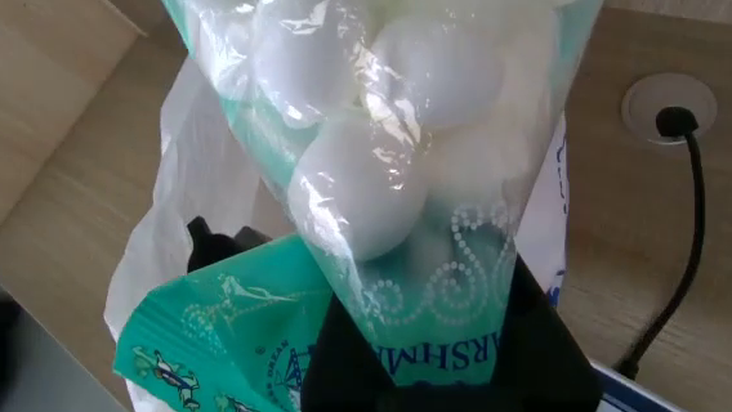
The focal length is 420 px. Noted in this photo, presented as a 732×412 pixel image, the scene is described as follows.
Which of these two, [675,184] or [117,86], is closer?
[675,184]

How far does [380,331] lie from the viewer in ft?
0.236

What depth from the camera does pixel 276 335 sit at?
3.77 inches

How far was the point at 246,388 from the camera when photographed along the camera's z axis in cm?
9.3

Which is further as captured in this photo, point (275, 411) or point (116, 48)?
point (116, 48)

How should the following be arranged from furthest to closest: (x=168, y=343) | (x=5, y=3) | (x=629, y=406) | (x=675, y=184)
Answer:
(x=5, y=3), (x=675, y=184), (x=629, y=406), (x=168, y=343)

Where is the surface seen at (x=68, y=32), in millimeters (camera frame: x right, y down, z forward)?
(-333, -195, 481)

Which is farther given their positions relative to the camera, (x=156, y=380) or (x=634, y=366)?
(x=634, y=366)

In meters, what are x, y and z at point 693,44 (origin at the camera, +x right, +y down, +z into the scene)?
(0.252, -0.124, 0.310)

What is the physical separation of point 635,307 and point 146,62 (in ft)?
1.867

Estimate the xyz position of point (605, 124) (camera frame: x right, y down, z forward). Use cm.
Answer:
(18.7, -6.4, 32.0)

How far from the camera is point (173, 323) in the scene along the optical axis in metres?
0.089

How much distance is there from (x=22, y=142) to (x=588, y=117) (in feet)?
1.943

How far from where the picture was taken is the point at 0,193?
19.32 inches

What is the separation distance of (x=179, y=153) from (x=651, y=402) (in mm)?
283

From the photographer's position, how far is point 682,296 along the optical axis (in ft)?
0.841

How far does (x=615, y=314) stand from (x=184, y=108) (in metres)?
0.293

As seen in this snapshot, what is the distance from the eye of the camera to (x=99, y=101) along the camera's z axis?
52.4 centimetres

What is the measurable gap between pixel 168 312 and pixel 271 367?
2.5 cm

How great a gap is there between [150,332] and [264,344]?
0.023m

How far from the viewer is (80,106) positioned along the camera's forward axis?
20.53 inches

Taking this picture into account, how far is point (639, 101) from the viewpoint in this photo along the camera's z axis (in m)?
0.316

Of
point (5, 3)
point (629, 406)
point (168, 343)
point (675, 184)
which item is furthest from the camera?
point (5, 3)
